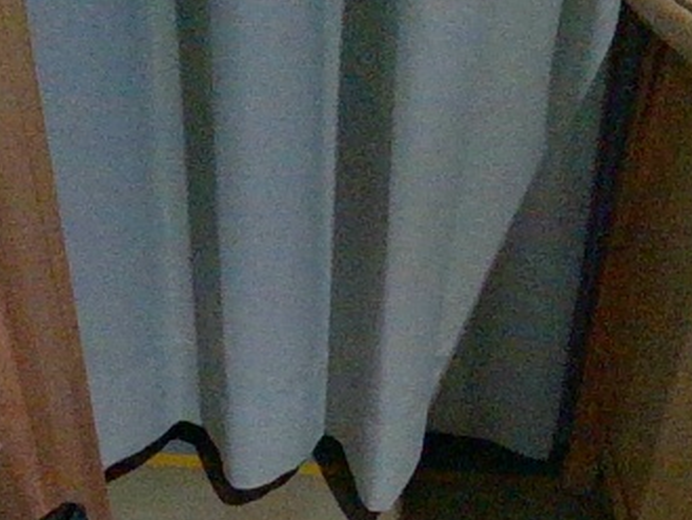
<question>Given the spot at pixel 577,344 and the spot at pixel 648,487, return the one closer to the camera.</question>
<answer>The spot at pixel 648,487.</answer>
<question>Depth comparison between the spot at pixel 686,382 and the spot at pixel 636,114: which is farther?</question>
<answer>The spot at pixel 636,114.</answer>
<question>Is it the spot at pixel 533,468 or the spot at pixel 446,217 that's closer to the camera?</question>
<answer>The spot at pixel 446,217.</answer>
<question>what is distance of the spot at pixel 175,300 to the camera</question>
<answer>795 millimeters.</answer>
<question>What's the as-the-crow-flies distance from the spot at pixel 577,344 to the spot at pixel 686,382?</question>
<answer>304 millimeters.</answer>
